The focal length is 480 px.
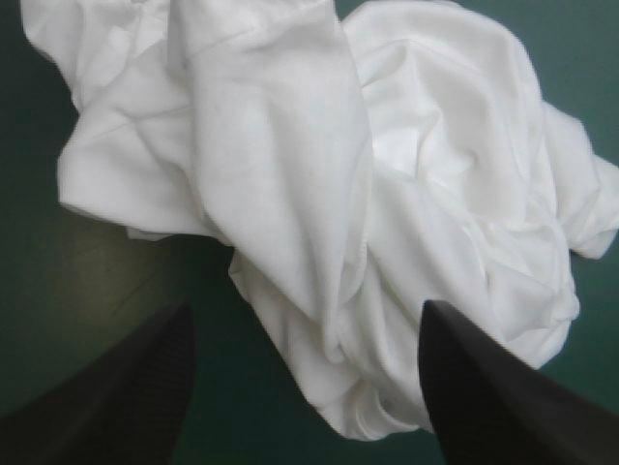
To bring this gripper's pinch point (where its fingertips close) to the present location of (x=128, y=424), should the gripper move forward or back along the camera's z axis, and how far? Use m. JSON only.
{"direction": "back", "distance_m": 0.040}

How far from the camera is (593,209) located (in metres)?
0.238

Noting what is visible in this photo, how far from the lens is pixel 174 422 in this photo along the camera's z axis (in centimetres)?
10.5

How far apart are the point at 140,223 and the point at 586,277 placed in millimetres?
219

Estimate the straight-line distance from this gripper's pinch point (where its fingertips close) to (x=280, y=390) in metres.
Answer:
0.152

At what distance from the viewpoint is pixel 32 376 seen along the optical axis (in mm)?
255

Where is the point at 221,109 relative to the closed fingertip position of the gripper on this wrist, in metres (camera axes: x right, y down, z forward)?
(-0.028, -0.062, 0.029)

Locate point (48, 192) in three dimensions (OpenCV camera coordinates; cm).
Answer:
(-13.4, -0.9, 25.3)

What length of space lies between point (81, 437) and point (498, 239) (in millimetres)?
179

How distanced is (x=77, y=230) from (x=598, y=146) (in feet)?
0.886

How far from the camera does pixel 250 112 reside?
0.151 meters

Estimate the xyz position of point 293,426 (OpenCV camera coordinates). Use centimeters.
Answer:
(-0.6, 11.6, 25.6)

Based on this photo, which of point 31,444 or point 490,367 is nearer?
point 31,444

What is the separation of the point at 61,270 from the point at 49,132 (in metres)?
0.073

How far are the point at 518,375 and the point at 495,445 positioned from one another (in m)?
0.012

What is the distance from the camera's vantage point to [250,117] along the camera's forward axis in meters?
0.151

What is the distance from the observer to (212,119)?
0.487ft

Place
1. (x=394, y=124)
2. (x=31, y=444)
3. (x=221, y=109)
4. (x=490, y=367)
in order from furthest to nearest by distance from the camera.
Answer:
(x=394, y=124) → (x=221, y=109) → (x=490, y=367) → (x=31, y=444)

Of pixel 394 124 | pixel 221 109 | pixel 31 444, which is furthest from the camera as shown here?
pixel 394 124

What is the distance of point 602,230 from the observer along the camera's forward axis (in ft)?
0.784

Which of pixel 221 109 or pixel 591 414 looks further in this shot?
pixel 221 109

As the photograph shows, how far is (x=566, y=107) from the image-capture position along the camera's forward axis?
24.3 cm

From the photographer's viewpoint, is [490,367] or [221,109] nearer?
[490,367]

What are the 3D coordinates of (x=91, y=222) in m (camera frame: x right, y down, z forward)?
(-0.113, 0.007, 0.253)

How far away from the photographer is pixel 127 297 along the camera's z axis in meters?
0.255

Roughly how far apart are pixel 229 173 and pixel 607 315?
215mm

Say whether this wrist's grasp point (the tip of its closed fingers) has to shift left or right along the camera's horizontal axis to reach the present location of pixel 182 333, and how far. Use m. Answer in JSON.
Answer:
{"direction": "left", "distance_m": 0.029}
